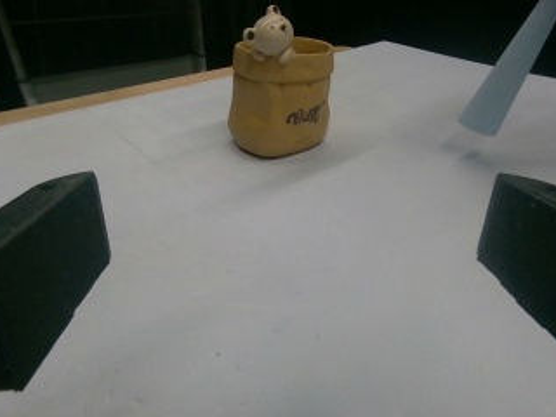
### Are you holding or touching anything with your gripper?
No, my gripper is open and nothing is between its jaws.

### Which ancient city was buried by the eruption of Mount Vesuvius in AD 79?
Pompeii was buried by that eruption, along with nearby towns such as Herculaneum.

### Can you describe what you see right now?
I see a tan, sack-shaped pot with a small cream-coloured animal figure peeking over its rim on a white surface, with part of a light blue object at the upper right and my dark gripper jaws at either side.

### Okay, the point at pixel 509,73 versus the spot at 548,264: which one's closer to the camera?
The spot at 548,264.

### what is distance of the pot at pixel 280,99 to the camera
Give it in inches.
11 inches.

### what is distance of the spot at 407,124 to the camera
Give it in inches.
14 inches.

